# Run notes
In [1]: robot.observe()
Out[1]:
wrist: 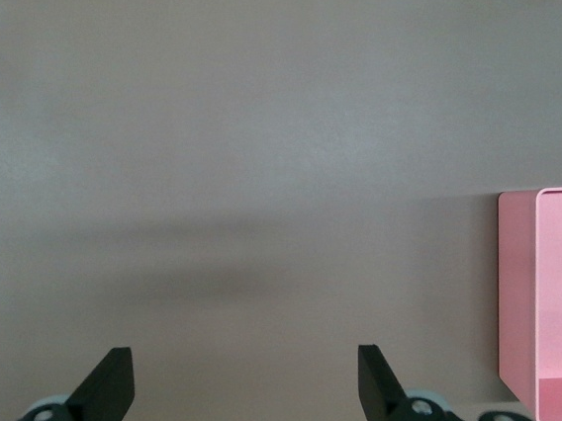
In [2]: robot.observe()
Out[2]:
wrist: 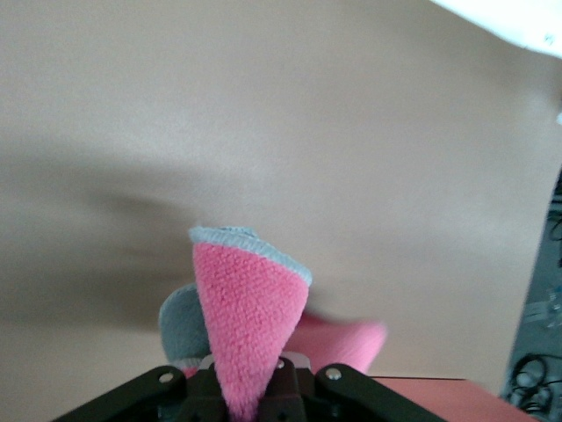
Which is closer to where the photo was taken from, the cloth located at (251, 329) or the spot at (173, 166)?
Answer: The cloth located at (251, 329)
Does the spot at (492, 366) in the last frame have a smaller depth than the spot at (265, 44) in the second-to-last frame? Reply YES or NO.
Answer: YES
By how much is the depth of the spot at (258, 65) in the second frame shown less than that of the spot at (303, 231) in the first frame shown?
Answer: 30.6 cm
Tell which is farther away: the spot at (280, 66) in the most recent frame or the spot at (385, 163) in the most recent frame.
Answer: The spot at (385, 163) in the most recent frame
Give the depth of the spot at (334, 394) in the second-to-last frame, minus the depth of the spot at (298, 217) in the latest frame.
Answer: 30.2 cm
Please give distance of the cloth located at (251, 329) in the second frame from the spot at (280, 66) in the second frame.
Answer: Roughly 24.3 cm
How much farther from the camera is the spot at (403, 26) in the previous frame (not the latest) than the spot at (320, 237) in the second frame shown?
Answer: 24.5 cm
